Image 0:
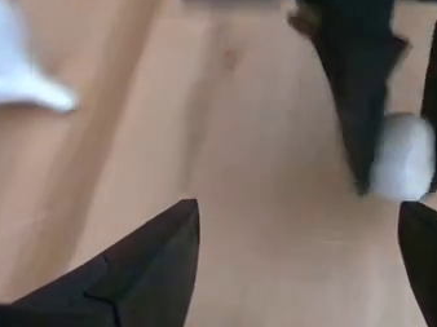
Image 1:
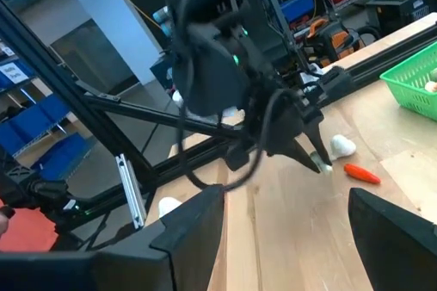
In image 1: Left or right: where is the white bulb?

Right.

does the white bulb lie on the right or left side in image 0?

Right.

